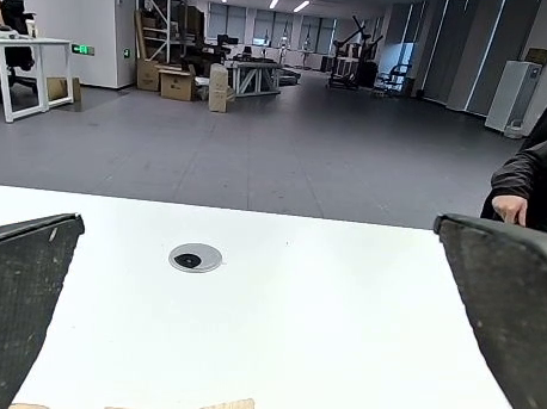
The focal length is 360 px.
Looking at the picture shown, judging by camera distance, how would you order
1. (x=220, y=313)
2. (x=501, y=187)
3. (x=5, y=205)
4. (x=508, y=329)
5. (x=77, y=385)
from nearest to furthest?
(x=508, y=329) → (x=77, y=385) → (x=220, y=313) → (x=5, y=205) → (x=501, y=187)

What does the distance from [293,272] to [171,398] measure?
18.6 cm

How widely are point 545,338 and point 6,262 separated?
10.3 centimetres

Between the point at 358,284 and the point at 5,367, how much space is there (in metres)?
0.35

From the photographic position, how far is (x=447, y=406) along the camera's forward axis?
0.890 feet

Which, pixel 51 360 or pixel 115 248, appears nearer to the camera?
pixel 51 360

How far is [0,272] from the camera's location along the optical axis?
0.07 m

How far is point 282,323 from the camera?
32.5 cm

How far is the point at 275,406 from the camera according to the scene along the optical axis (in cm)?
25.2

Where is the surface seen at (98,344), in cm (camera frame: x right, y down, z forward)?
(-13.6, 10.8, 27.8)

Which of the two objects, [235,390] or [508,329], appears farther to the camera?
[235,390]

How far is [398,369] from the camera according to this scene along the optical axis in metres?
0.30

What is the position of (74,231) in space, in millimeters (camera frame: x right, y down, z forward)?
(-56, 8, 100)

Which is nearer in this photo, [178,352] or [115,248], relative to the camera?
[178,352]

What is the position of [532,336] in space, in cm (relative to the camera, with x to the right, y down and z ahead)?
(4.5, 2.3, 6.6)

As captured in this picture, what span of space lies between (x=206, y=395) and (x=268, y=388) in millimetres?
45

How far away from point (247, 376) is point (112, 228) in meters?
0.26

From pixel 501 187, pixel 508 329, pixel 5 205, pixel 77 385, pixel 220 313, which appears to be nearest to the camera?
pixel 508 329

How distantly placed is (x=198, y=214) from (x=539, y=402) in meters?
0.45

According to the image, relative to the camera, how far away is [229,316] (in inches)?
12.75

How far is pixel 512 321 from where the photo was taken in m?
0.07

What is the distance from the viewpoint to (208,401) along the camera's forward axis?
0.25 m

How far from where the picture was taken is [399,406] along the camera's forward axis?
266mm
